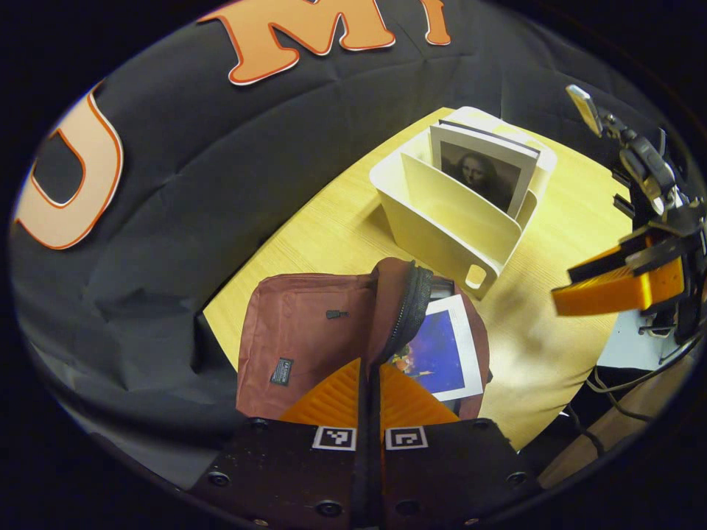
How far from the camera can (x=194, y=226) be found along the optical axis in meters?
0.36

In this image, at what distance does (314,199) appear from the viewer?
24.07 inches

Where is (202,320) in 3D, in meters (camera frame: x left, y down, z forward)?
(0.437, 0.178, 0.563)

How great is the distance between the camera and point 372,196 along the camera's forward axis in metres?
0.56

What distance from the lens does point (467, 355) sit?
0.913ft

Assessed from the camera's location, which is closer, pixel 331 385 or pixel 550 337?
pixel 331 385

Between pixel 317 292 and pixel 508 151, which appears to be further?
pixel 317 292

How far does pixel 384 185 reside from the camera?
37.5cm

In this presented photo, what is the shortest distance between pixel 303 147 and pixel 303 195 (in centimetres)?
16.1

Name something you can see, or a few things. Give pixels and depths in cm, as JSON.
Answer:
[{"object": "portrait cover", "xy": [483, 172], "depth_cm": 28.8}, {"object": "blue-covered book", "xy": [440, 349], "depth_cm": 29.3}, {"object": "reddish-brown schoolbag", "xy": [303, 332], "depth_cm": 33.9}, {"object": "cream plastic bookshelf", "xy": [451, 221], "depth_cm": 42.0}, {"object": "worktop", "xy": [333, 221], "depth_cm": 56.4}]

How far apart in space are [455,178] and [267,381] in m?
0.48

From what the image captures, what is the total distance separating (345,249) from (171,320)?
1.483 feet

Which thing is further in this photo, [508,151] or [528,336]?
[528,336]

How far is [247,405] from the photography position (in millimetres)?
278

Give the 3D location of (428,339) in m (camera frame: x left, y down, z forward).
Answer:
(-0.106, 0.119, 0.304)

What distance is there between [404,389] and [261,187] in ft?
1.45

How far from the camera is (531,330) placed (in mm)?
321

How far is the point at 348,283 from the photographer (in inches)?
14.74
